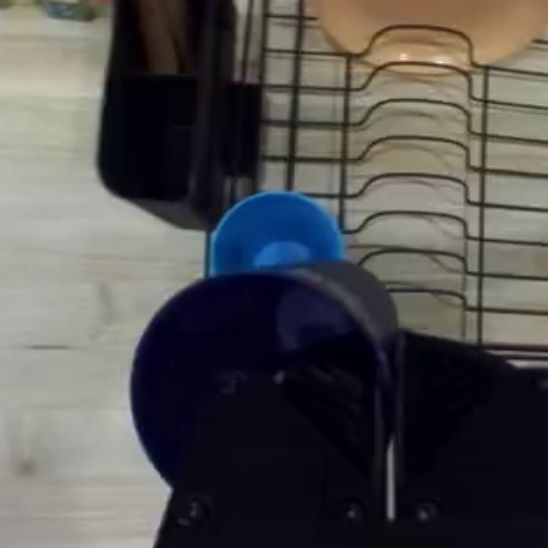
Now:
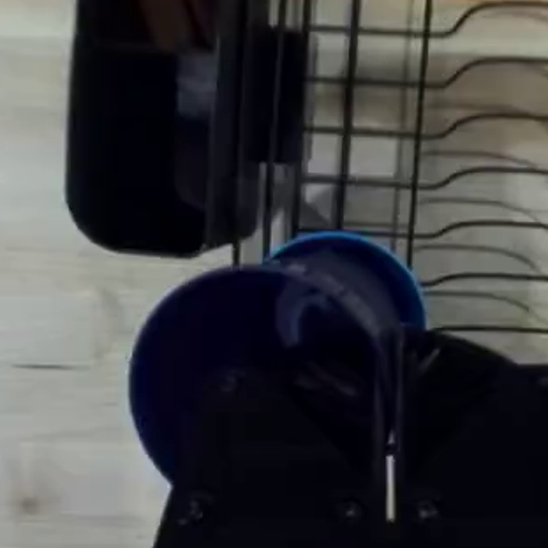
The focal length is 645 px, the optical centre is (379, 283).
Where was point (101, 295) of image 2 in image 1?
[98, 288]
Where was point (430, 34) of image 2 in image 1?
[350, 91]
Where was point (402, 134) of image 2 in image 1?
[332, 160]
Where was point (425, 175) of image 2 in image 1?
[349, 187]
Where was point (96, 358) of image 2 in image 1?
[90, 338]
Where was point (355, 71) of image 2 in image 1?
[297, 115]
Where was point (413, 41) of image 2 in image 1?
[338, 96]
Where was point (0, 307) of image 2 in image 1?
[14, 298]
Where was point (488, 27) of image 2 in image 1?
[390, 86]
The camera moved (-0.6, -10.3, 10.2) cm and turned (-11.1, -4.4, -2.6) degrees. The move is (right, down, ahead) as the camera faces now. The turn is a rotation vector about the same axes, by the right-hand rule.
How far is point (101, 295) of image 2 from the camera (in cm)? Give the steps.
In image 1: (98, 288)
Lens distortion: small
With the camera's turn undone = (98, 288) rotated by (11.1, 4.4, 2.6) degrees = (153, 152)
Parallax in y = 152 − 295 = -143 px
Pixels from centre = 152 − 283 = -131 px
Depth = (focal length × move down − pixels from centre × move ahead) ÷ parallax = (645 × (-10.3) − (-131) × 10.2) ÷ (-143) = (-6643.5 − (-1336.2)) ÷ (-143) = -5307.3 ÷ (-143) = 37.1 cm
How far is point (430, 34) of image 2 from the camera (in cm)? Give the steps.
In image 1: (350, 91)
Lens distortion: small
With the camera's turn undone = (350, 91) rotated by (11.1, 4.4, 2.6) degrees = (412, -55)
Parallax in y = -55 − 34 = -89 px
Pixels from centre = -55 − 283 = -338 px
Depth = (focal length × move down − pixels from centre × move ahead) ÷ parallax = (645 × (-10.3) − (-338) × 10.2) ÷ (-89) = (-6643.5 − (-3447.6)) ÷ (-89) = -3195.9 ÷ (-89) = 35.9 cm
